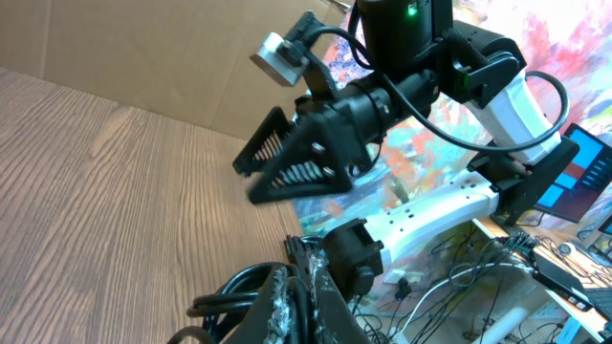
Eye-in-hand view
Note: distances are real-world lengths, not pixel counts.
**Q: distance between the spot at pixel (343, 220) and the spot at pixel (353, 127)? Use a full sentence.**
In the real scene, the spot at pixel (343, 220) and the spot at pixel (353, 127) are separated by 42.4 inches, point to point.

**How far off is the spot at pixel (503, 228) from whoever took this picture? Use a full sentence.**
Seen from the camera, the spot at pixel (503, 228) lies at a depth of 57.0 inches.

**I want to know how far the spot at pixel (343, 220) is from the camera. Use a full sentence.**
The spot at pixel (343, 220) has a depth from the camera of 50.8 inches.

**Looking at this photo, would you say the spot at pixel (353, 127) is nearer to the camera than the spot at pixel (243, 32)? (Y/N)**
Y.

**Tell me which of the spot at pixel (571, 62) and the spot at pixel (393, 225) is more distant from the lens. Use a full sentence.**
When the spot at pixel (571, 62) and the spot at pixel (393, 225) are compared by camera distance, the farther is the spot at pixel (571, 62).

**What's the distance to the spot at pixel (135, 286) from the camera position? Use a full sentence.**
Looking through the camera, the spot at pixel (135, 286) is about 16.2 inches away.

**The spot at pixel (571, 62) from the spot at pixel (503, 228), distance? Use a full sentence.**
Measured point to point, the spot at pixel (571, 62) and the spot at pixel (503, 228) are 29.2 inches apart.

